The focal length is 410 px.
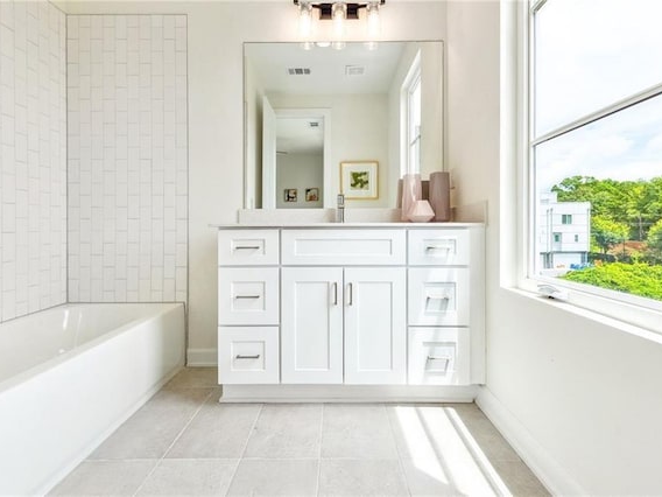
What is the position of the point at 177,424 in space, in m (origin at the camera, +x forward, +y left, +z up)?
(1.78, 0.65, -0.75)

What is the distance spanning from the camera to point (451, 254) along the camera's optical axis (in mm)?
1898

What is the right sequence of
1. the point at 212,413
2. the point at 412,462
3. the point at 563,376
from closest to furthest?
the point at 563,376 → the point at 412,462 → the point at 212,413

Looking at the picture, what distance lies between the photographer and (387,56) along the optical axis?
2468 mm

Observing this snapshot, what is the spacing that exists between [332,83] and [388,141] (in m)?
0.49

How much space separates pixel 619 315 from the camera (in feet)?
3.49

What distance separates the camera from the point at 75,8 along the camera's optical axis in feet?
8.34

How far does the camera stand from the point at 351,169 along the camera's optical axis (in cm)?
245

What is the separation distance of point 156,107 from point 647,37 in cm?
242

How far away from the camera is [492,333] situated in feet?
5.97

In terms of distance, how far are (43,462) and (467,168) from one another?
2.07 m

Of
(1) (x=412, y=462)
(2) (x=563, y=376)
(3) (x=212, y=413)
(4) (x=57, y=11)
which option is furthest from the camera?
(4) (x=57, y=11)

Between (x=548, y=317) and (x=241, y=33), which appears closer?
(x=548, y=317)

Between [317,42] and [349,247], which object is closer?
[349,247]

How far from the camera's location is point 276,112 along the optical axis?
2488 millimetres

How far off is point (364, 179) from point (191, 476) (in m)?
1.72

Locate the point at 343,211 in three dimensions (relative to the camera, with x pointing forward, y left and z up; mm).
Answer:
(2300, -70, 205)

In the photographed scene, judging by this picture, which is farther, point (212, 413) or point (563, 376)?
point (212, 413)

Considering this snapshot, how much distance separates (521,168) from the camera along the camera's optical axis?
165cm

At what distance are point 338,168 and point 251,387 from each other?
1.31 metres

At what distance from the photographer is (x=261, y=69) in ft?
8.22

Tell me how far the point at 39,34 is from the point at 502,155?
251 centimetres

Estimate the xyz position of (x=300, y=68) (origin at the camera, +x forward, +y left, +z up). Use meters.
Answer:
(2.49, 0.18, 1.08)
